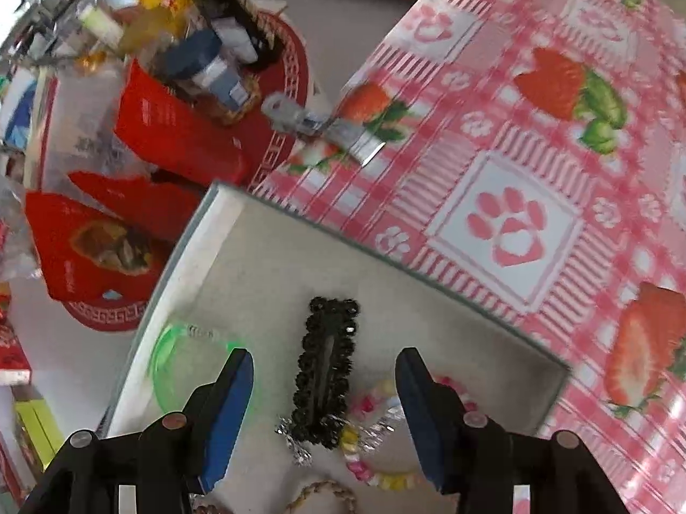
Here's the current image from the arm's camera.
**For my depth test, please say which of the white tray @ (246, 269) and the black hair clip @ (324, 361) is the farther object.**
The more distant is the white tray.

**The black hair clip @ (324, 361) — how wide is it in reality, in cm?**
The black hair clip @ (324, 361): about 2.7 centimetres.

